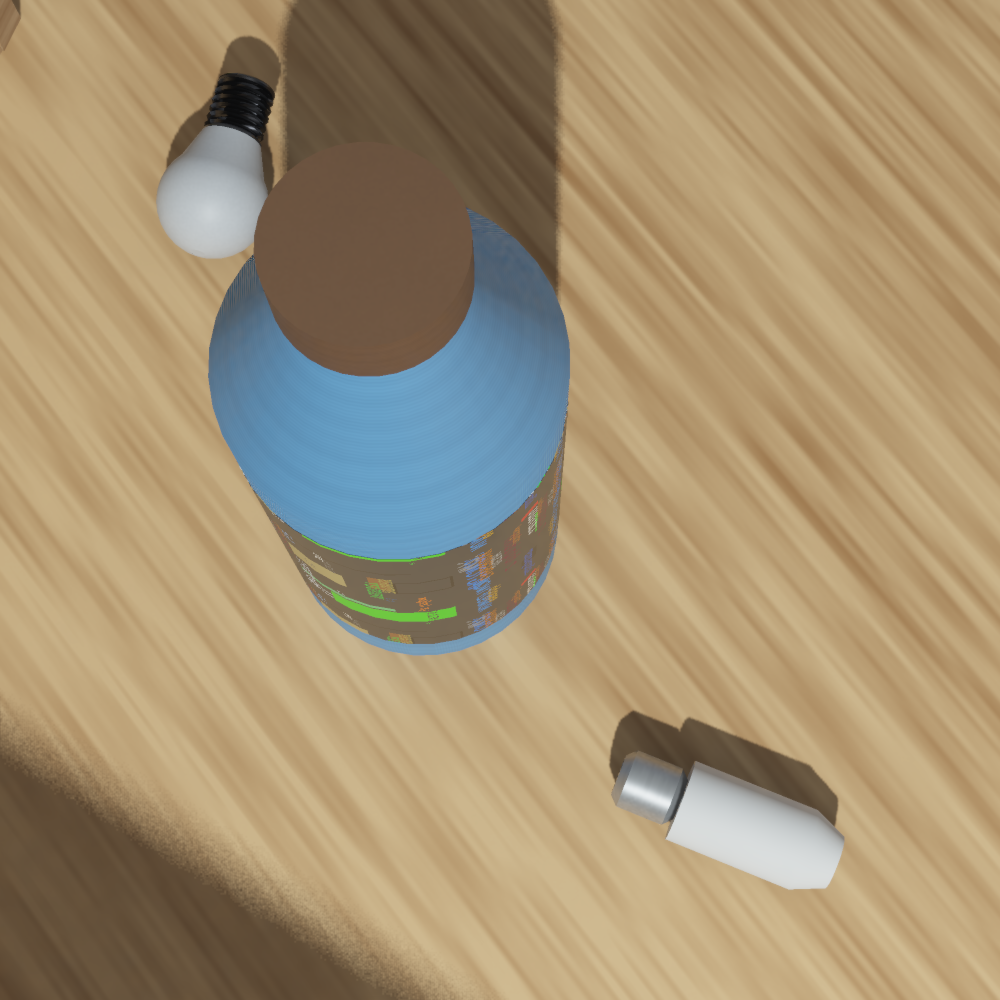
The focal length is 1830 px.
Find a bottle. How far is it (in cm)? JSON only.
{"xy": [396, 398], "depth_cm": 26.9}
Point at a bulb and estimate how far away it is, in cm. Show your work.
Pixel: (220, 173)
Opposite edges: (193, 254), (249, 75)
Size in pixels = sqrt((249 - 193)^2 + (254 - 75)^2) = 188 px
True size: about 4.4 cm
Distance = focal length * true size / size in pixels = 1830 * 4.4 / 188 = 42.8 cm
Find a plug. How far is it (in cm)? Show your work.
Pixel: (732, 821)
Opposite edges: (618, 775), (837, 863)
Size in pixels = sqrt((837 - 618)^2 + (863 - 775)^2) = 236 px
True size: about 4.8 cm
Distance = focal length * true size / size in pixels = 1830 * 4.8 / 236 = 37.2 cm
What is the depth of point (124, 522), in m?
0.413
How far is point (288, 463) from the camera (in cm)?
28.6
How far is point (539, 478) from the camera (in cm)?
30.8
